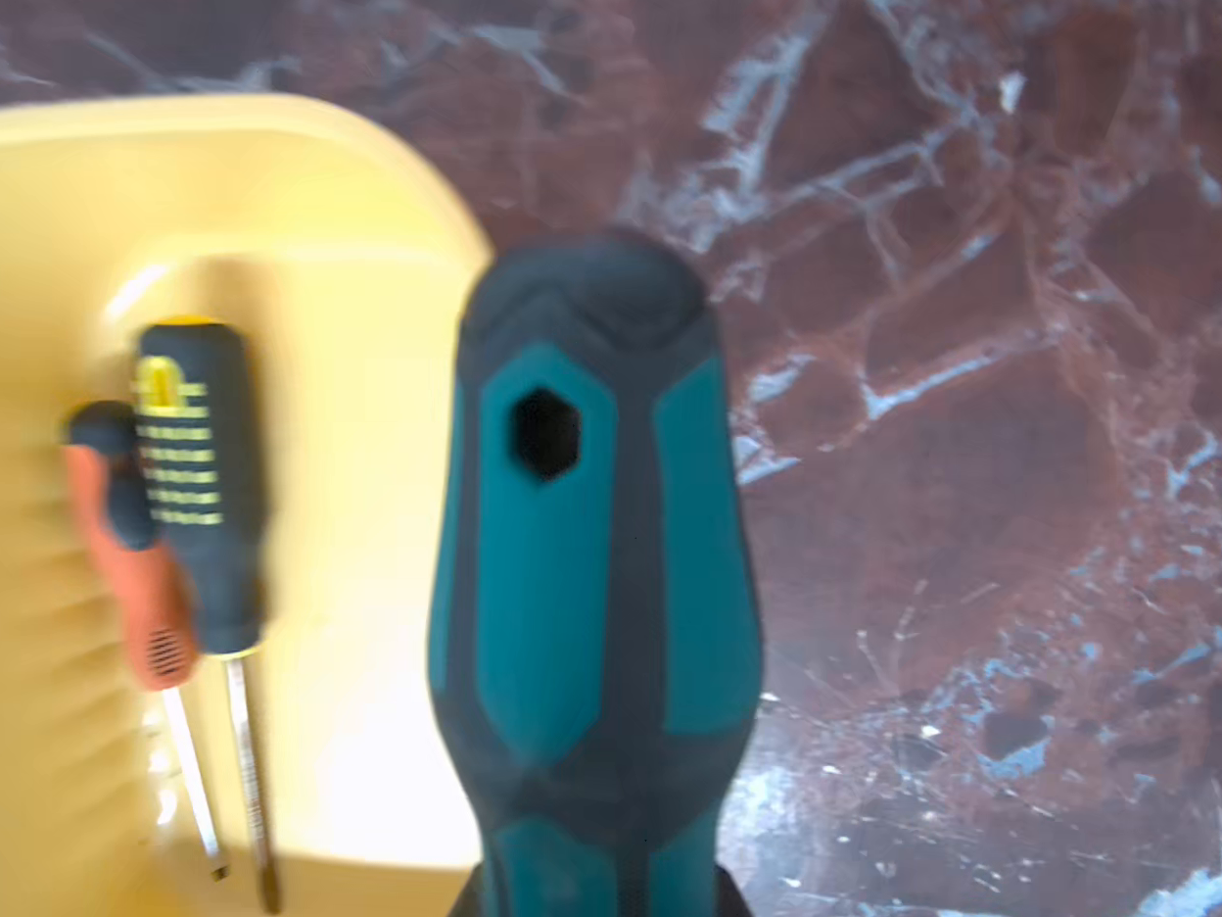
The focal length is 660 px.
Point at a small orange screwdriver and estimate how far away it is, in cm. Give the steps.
Pixel: (136, 562)
Opposite edges: (86, 404), (221, 877)
Span in pixels = √((221 − 86)² + (877 − 404)²) = 492 px
True span ≈ 15.7 cm
Distance from the camera = focal length × true span ÷ span in pixels = 660 × 15.7 ÷ 492 = 21.1 cm
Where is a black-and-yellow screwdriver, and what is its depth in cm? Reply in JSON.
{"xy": [201, 448], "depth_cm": 18.0}
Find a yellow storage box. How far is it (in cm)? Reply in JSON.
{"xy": [24, 231], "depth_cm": 16.3}
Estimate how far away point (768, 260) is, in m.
0.177
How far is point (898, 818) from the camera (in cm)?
19.9
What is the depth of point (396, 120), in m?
0.185
